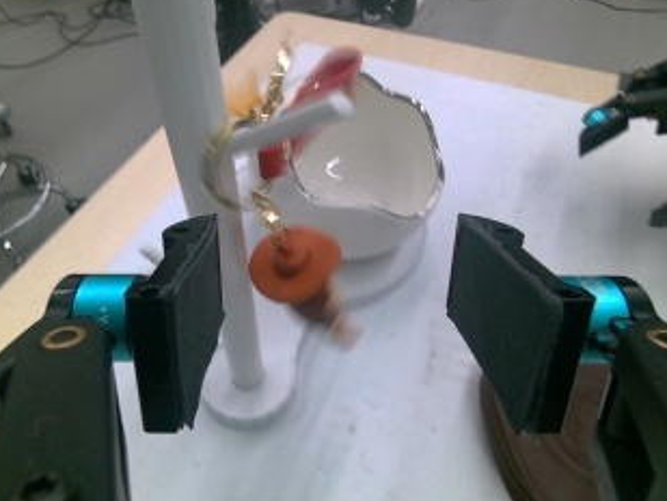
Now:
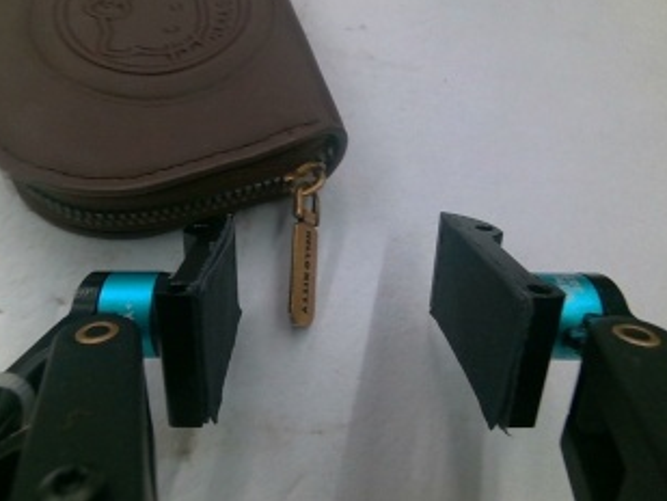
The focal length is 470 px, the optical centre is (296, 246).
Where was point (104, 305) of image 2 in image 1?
on the gripper
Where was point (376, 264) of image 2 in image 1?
out of view
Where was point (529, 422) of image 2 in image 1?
on the gripper
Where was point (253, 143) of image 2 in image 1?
out of view
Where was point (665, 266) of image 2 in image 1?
out of view
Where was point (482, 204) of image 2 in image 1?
out of view
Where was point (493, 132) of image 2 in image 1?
out of view
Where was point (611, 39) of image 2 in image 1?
out of view
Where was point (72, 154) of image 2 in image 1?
out of view
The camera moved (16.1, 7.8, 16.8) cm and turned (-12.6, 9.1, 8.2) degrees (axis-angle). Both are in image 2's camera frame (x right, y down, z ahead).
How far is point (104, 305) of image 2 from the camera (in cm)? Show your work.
In image 1: it moves with the camera, so can't triangulate
Depth ≈ 7.4 cm
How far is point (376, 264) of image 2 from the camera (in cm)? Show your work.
In image 1: out of view, so can't triangulate
Depth ≈ 12.1 cm
